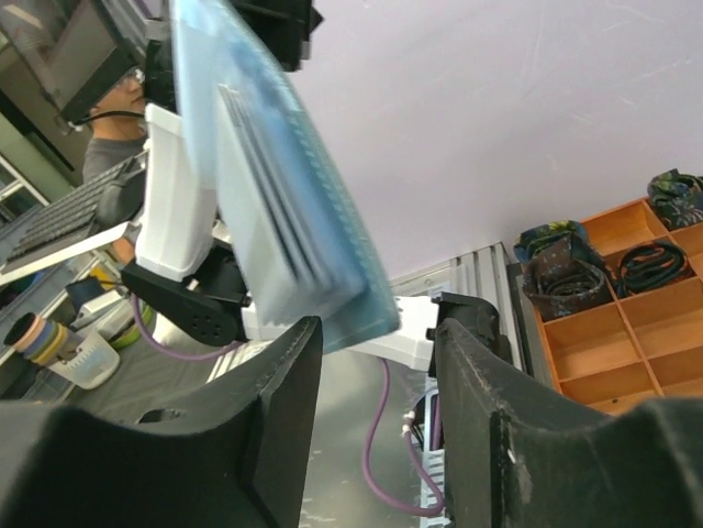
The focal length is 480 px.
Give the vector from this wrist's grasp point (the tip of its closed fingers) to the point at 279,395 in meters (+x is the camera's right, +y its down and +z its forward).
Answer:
(-0.021, 0.005, -0.060)

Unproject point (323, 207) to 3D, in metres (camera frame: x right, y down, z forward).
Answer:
(-0.007, -0.014, 0.119)

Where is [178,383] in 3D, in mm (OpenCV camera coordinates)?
(-972, 675, 2748)

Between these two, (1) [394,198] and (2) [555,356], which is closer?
(2) [555,356]

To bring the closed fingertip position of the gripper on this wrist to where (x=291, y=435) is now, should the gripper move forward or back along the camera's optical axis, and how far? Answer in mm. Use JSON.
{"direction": "back", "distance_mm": 50}

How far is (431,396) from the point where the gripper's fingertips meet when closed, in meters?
0.477

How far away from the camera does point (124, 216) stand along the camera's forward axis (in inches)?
22.78

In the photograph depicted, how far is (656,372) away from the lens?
1.407 ft

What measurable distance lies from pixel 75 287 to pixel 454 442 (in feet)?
13.773

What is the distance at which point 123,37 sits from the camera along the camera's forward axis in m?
0.509

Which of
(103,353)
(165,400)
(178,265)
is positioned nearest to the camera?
(178,265)

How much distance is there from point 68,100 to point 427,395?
0.637 metres

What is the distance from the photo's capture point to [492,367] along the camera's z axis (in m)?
0.098

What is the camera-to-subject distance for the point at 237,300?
0.474 m

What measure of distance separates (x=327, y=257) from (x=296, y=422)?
4.1 centimetres

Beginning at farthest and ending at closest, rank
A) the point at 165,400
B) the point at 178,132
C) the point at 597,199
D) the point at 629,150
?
the point at 165,400
the point at 597,199
the point at 629,150
the point at 178,132

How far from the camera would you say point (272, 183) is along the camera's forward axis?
0.122 metres

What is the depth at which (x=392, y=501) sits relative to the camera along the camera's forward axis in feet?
1.648

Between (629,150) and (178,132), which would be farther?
(629,150)

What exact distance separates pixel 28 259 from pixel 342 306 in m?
0.787

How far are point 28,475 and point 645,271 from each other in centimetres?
55.8

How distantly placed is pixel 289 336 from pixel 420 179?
0.630m

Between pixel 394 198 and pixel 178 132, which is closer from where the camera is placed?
pixel 178 132

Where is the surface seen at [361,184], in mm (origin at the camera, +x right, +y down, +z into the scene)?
(18, -124, 745)

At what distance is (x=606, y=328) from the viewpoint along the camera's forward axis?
1.664 feet

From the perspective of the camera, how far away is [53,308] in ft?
11.860

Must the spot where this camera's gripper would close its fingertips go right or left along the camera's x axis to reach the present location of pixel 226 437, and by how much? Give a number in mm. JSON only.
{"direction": "left", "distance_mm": 24}
